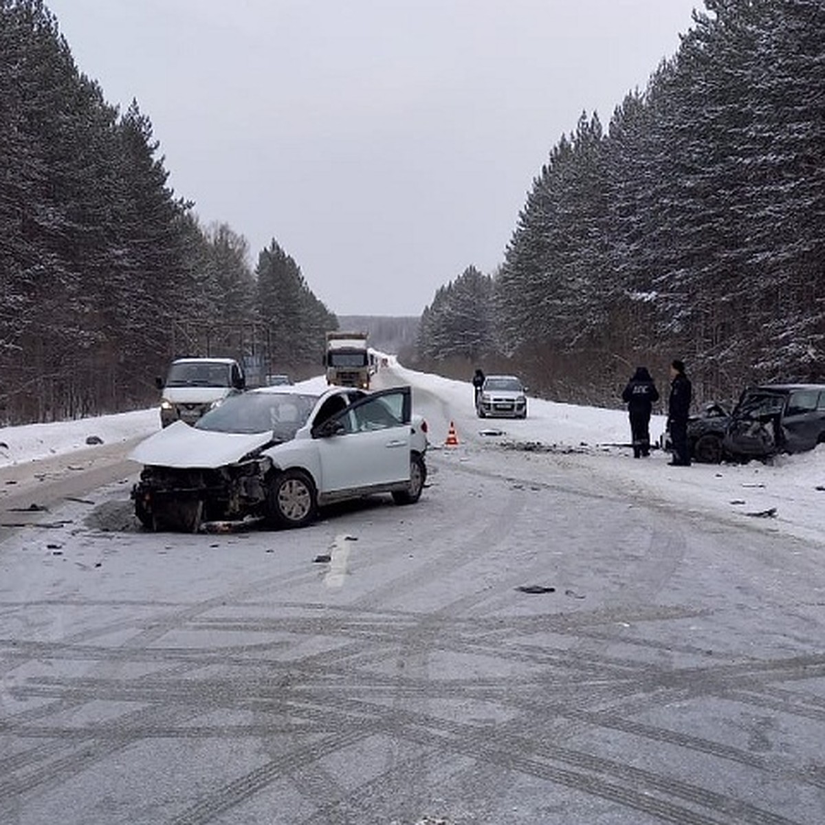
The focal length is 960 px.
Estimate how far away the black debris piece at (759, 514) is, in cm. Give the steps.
Edges: (747, 516), (777, 510)
True span ≈ 37.7 cm
Apparent span = √((777 − 747)² + (516 − 510)²) = 31 px
Depth = focal length × true span / apparent span = 960 × 37.7 / 31 = 1167.5 cm
